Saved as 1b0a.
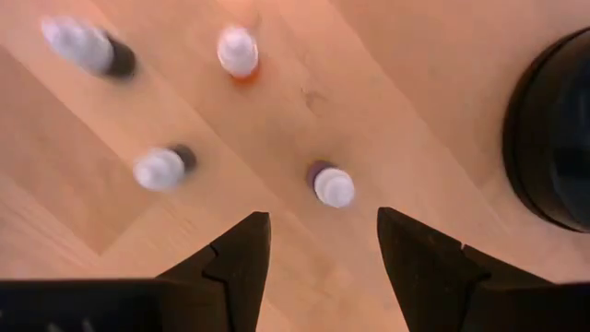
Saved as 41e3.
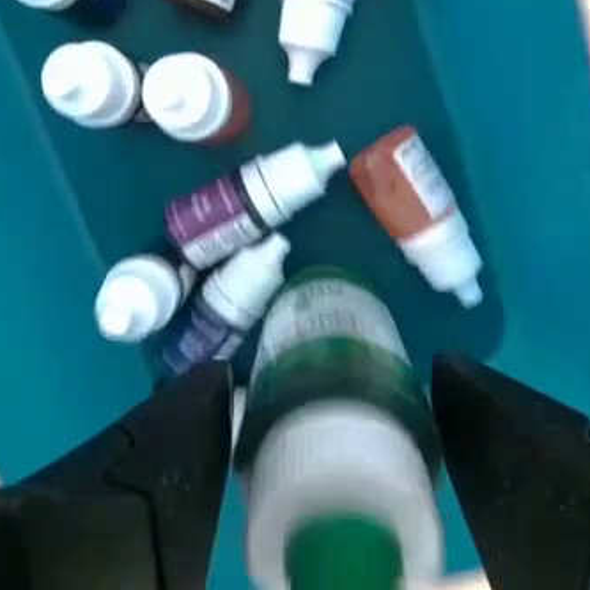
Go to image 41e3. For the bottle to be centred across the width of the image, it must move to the left.
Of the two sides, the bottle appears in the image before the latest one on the left.
